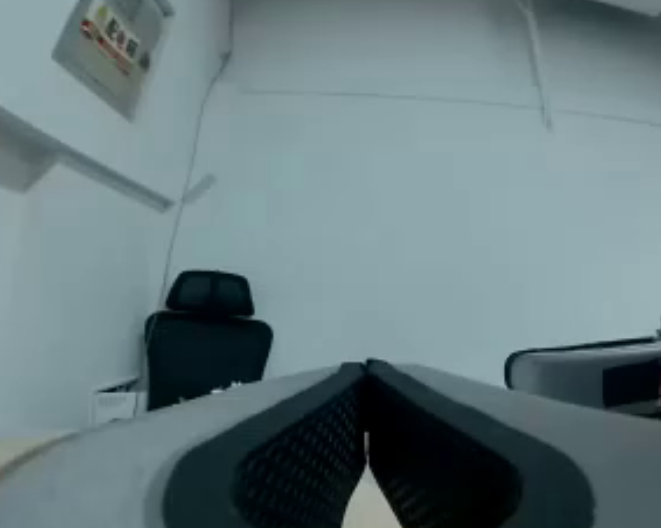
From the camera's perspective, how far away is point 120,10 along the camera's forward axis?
96.6 cm

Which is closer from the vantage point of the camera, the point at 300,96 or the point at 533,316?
the point at 533,316

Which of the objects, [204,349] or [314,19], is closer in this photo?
[204,349]

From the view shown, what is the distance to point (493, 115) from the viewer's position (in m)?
1.483

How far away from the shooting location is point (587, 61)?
1.443m

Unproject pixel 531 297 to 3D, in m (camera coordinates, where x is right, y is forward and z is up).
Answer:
(0.856, 1.411, -0.172)

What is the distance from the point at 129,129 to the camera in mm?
1147

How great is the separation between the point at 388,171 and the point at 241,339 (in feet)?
3.166

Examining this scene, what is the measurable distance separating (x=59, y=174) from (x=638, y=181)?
2.430 meters

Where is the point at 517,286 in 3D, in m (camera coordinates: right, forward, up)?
(0.796, 1.422, -0.118)

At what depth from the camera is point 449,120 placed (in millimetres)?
1508

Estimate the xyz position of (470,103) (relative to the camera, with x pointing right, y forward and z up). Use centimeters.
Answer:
(68.1, 150.2, 75.6)

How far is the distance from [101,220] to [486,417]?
1.411 meters

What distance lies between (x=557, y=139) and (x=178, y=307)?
1.883 meters

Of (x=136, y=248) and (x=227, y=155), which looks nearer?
(x=136, y=248)

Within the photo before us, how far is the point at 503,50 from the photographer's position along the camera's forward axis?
150.7 centimetres

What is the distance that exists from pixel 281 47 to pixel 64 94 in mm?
1191

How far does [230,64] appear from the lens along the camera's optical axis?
5.476 ft

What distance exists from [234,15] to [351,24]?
0.710 m

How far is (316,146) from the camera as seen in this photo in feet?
5.150

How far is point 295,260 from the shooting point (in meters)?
1.541
